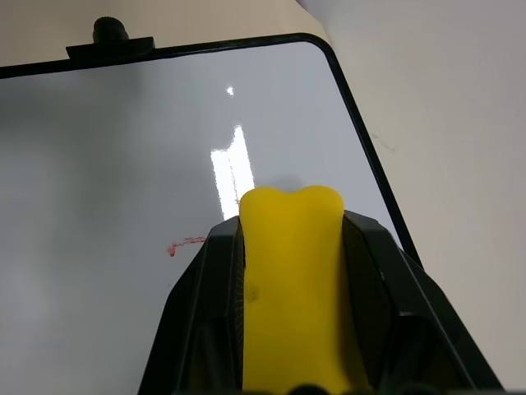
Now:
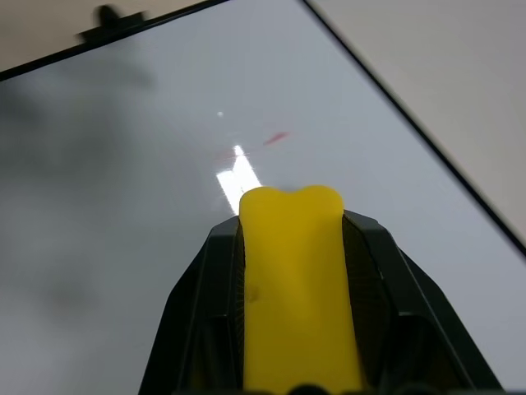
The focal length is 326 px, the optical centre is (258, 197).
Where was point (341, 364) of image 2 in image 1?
moved
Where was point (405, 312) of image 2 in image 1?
on the gripper
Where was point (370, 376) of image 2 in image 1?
on the gripper
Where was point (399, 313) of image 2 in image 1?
on the gripper
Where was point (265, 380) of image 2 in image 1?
moved
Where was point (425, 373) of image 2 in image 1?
on the gripper
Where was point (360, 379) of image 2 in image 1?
on the gripper
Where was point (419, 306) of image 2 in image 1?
on the gripper
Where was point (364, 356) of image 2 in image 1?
on the gripper
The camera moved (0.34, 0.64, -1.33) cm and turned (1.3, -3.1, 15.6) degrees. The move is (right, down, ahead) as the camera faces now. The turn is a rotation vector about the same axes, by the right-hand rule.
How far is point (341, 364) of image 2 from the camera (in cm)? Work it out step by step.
Same point in image 1: it moved, so can't triangulate
Estimated depth ≈ 7.2 cm
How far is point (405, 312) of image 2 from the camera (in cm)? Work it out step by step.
Same point in image 1: it moves with the camera, so can't triangulate
Estimated depth ≈ 6.0 cm
